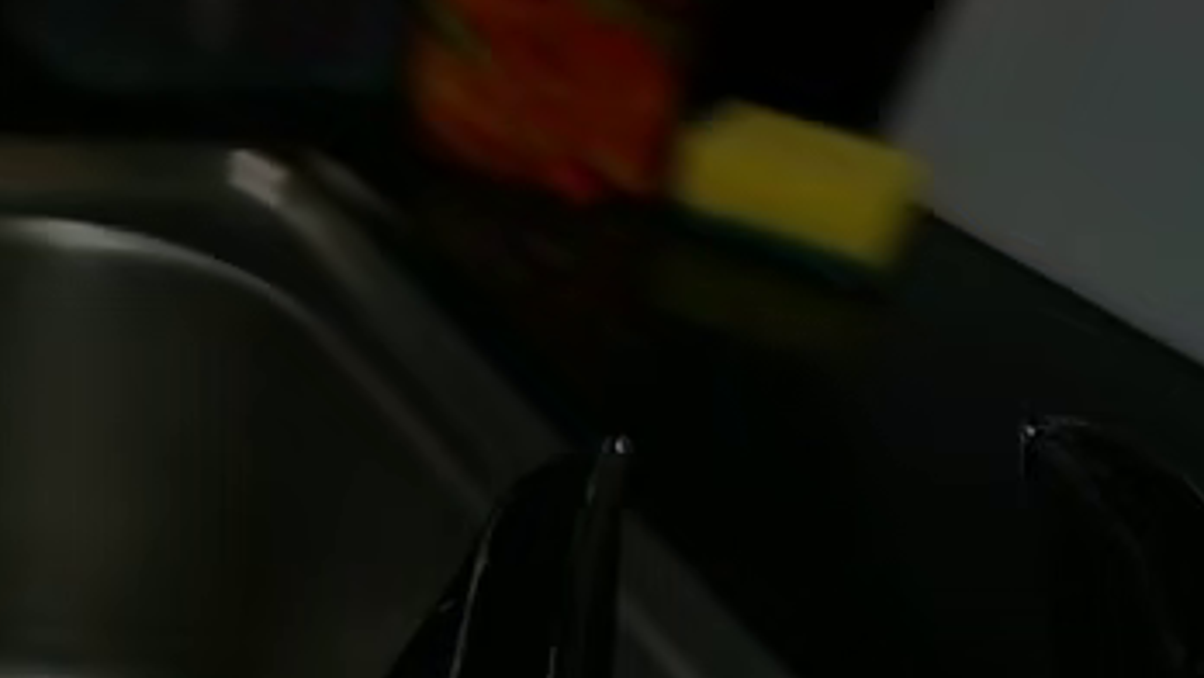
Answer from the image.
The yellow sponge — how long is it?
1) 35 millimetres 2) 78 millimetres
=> 2
